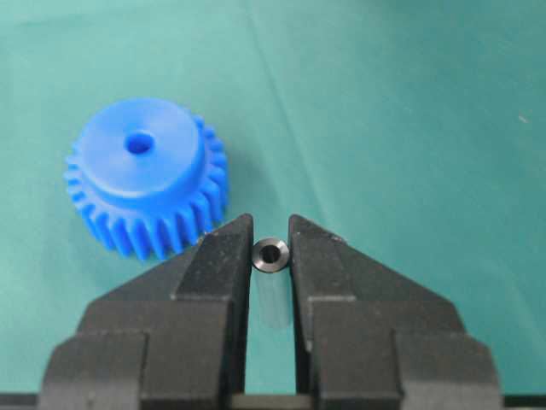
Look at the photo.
**Question:** Which is the closer of the two, the spot at x=51, y=377 or the spot at x=73, y=298?
**Answer:** the spot at x=51, y=377

**Question:** distance camera the bright blue plastic toothed gear at x=147, y=177
Use cm. Don't guess: give null if it isn't shown.
**Answer:** 25.5 centimetres

**Question:** Give the pixel coordinates of the short silver-grey metal shaft. Don't guess: give null if it isn't shown.
**Answer:** x=272, y=254

